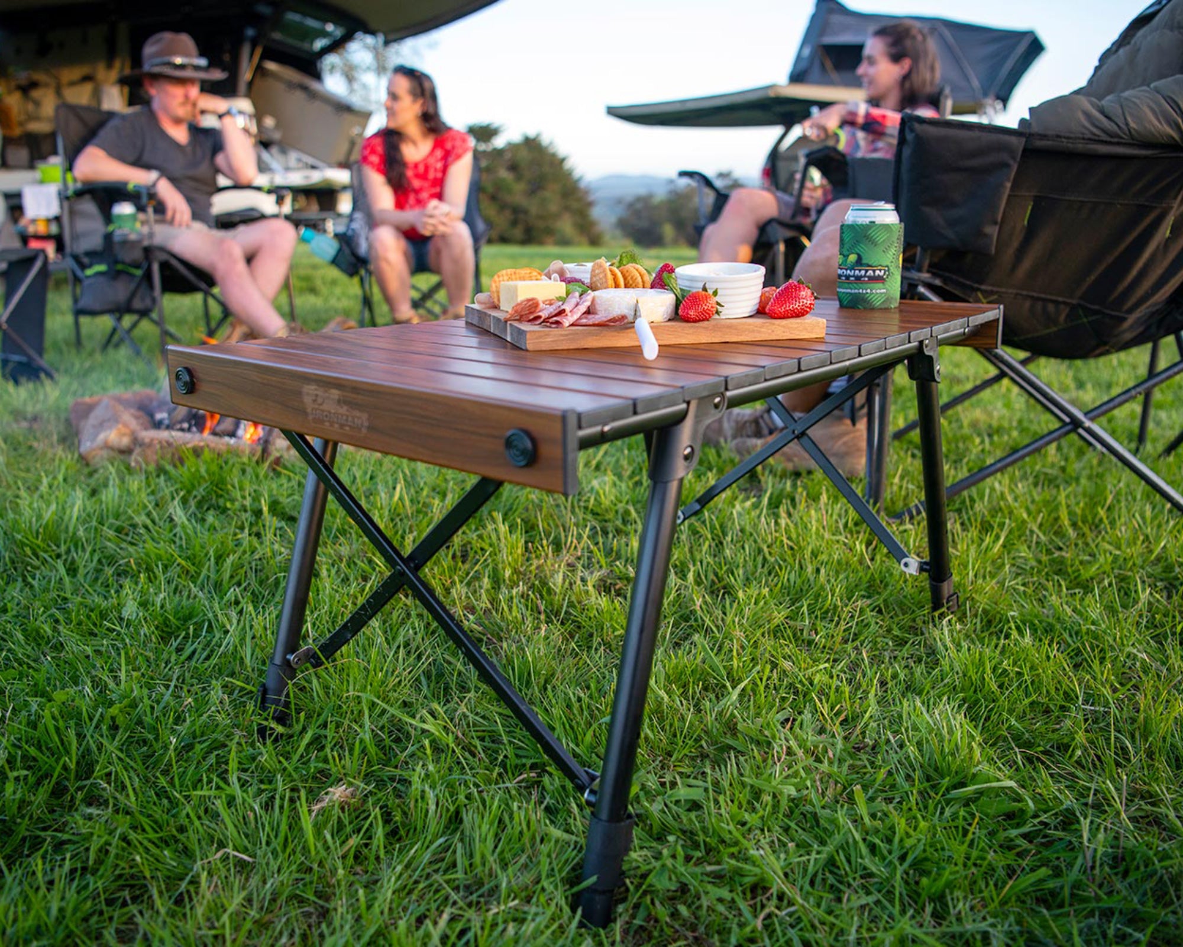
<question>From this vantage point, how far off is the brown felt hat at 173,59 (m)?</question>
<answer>Close to 4.2 meters.</answer>
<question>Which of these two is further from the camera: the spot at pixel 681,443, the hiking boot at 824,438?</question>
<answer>The hiking boot at 824,438 is the more distant one.</answer>
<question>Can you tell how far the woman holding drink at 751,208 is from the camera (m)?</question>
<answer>Estimated at 3.6 meters.</answer>
